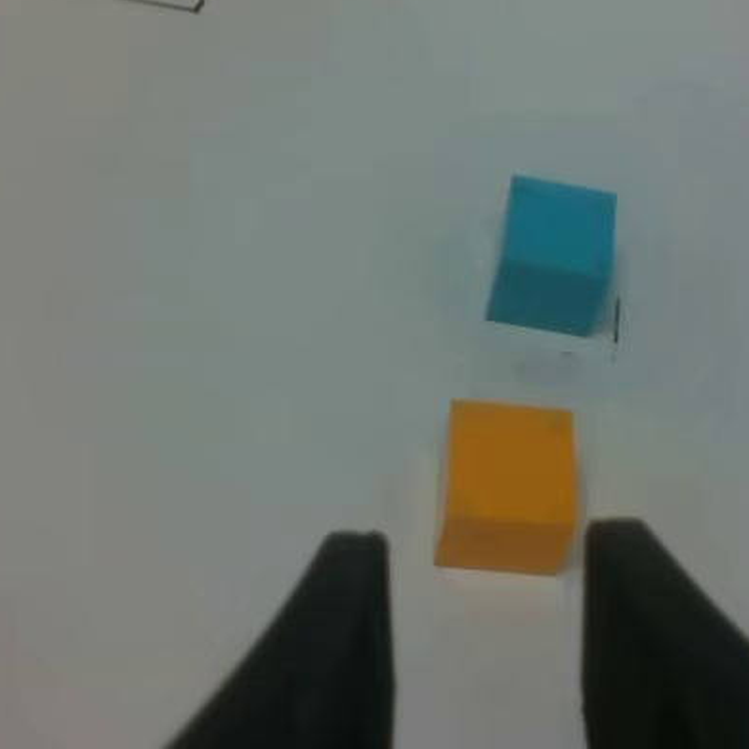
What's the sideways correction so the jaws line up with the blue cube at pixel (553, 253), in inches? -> 2 in to the right.
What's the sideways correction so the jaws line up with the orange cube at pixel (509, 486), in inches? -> 1 in to the right.
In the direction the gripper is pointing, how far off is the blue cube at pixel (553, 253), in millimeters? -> 285 mm.
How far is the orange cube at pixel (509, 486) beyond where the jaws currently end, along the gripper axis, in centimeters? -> 20 cm.
